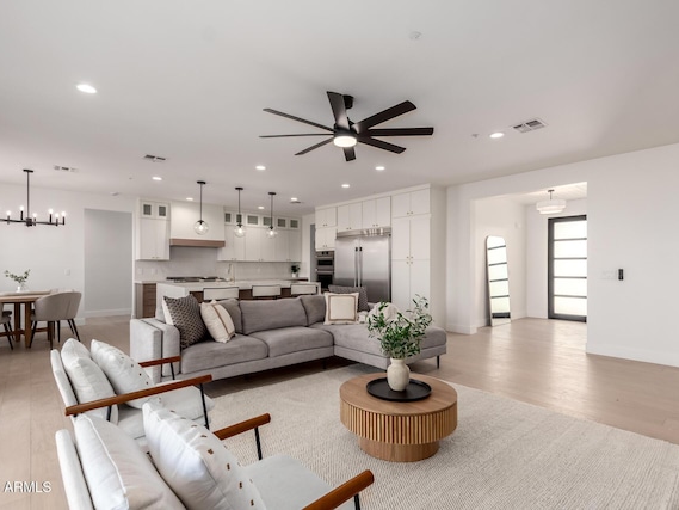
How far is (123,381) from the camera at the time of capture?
214 centimetres

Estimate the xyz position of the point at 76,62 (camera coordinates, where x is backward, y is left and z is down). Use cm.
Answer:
(-275, 188, -138)

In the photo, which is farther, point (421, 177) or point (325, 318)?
point (421, 177)

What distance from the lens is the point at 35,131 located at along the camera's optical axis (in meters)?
4.15

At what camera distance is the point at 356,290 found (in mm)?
5285

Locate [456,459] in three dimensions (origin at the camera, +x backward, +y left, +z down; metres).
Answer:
(-2.39, -0.75, 1.31)

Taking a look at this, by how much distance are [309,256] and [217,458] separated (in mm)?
9723

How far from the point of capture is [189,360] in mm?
3422

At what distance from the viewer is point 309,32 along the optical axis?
7.77ft

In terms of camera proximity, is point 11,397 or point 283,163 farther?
point 283,163

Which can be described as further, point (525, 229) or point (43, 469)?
point (525, 229)

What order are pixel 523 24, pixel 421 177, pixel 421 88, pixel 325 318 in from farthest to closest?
pixel 421 177
pixel 325 318
pixel 421 88
pixel 523 24

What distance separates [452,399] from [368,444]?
634 millimetres

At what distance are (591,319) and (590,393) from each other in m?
2.02

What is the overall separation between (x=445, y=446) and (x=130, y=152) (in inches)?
191

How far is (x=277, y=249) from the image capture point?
33.9 ft

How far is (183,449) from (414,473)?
1.68 meters

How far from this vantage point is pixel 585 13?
7.07 feet

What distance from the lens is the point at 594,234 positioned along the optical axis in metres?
5.19

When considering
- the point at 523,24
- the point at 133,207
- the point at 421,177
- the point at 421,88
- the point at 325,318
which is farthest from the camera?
the point at 133,207

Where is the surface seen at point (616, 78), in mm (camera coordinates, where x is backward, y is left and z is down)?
(-2869, -2146, -1368)

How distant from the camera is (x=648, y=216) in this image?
15.5 feet

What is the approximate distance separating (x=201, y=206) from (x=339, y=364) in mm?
5404
